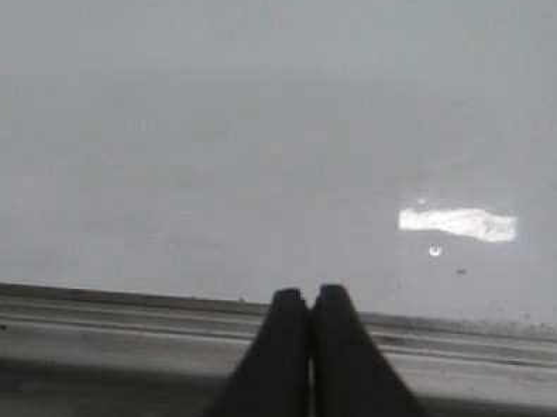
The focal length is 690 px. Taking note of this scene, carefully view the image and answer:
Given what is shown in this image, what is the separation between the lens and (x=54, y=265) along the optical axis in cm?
18.0

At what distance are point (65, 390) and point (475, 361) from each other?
10.1 cm

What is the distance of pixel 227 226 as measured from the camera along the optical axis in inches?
6.88

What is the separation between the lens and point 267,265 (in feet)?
0.570

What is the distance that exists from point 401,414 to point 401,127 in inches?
4.06

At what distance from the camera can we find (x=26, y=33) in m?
0.179

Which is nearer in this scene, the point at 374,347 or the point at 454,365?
the point at 374,347

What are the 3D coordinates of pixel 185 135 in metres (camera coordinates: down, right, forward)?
(-0.018, -0.024, 0.175)

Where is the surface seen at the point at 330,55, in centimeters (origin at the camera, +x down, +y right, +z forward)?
(-3.8, 1.3, 17.0)

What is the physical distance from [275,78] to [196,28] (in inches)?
0.94

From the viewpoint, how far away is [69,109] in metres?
0.178

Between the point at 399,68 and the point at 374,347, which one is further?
the point at 399,68

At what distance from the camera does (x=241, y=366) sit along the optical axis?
0.089m

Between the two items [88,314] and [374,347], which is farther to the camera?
[88,314]

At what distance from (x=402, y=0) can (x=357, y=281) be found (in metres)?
0.071

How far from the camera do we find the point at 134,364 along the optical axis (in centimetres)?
17.4

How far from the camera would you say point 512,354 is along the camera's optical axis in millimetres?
164

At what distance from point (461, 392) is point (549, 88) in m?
0.075

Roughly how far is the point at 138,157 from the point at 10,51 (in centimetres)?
4.3

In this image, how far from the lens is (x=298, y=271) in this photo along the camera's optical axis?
17.3cm

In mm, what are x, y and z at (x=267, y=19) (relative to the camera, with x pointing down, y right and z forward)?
(-48, -3, 172)
